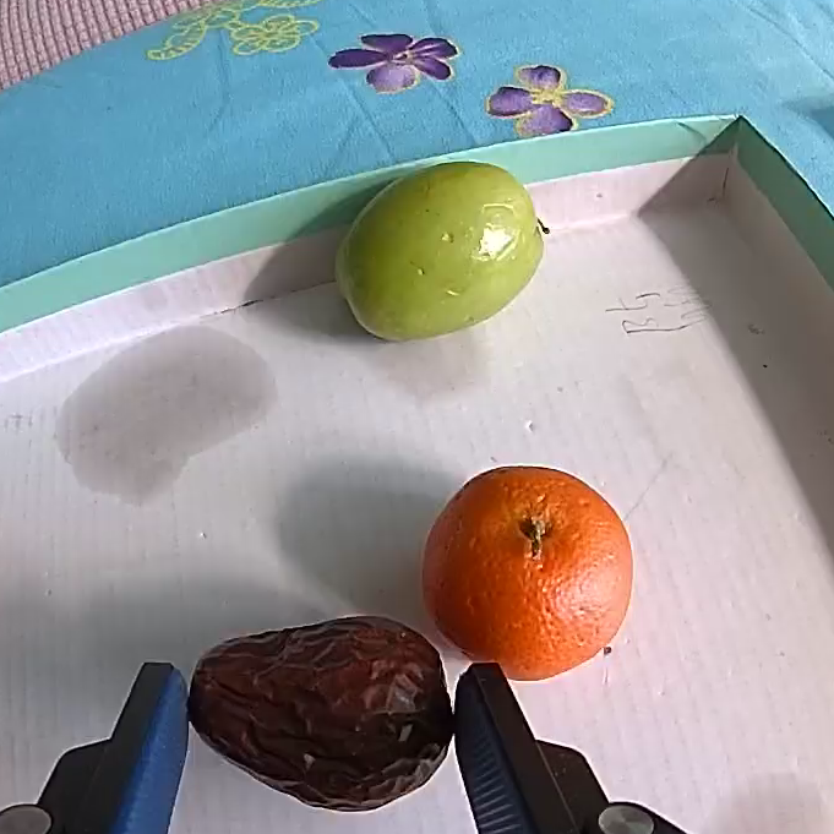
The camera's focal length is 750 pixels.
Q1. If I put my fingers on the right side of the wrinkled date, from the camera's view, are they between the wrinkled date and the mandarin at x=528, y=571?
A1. yes

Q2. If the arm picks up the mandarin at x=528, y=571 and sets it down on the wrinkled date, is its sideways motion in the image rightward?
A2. no

